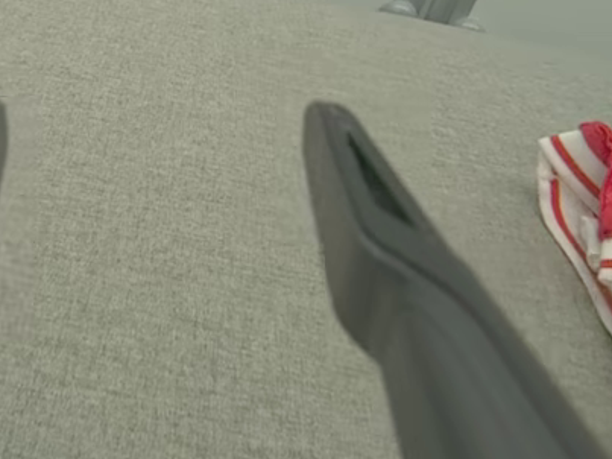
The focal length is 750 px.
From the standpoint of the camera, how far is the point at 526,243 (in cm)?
31.5

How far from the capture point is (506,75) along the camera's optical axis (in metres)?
0.43

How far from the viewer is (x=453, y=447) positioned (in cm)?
7.5

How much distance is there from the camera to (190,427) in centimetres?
21.9

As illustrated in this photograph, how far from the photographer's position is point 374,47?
0.41 meters

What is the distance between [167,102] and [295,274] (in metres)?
0.10

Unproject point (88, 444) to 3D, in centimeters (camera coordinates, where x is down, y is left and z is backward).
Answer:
(5.8, 5.9, -20.6)

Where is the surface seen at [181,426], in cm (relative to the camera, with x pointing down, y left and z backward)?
(5.5, 3.6, -21.9)

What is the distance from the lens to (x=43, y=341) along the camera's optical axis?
0.22 metres

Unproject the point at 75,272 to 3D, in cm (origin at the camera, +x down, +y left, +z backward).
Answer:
(1.5, 7.5, -23.9)

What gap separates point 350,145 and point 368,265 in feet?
0.06

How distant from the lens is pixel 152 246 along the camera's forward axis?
0.839 feet

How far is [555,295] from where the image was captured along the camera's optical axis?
29.9 centimetres

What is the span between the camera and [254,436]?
224 mm

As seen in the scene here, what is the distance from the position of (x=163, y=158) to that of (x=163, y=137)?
0.044ft

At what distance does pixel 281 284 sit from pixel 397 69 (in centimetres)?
17.5

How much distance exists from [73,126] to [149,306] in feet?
0.29
